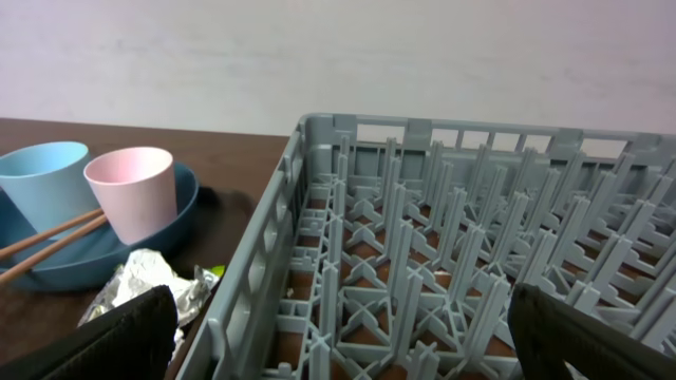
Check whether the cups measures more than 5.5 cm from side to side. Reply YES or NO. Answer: YES.
